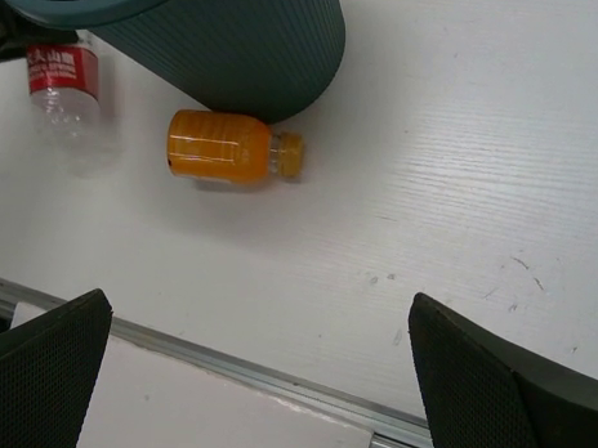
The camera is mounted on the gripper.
The range from the camera to the point at (x=581, y=443) is 2.5 inches.
Looking through the camera, the point at (x=411, y=227) is about 17.2 inches away.
The depth of the point at (x=308, y=151) is 18.9 inches.
Of the point at (x=146, y=108) and the point at (x=316, y=251), the one sitting further away is the point at (x=146, y=108).
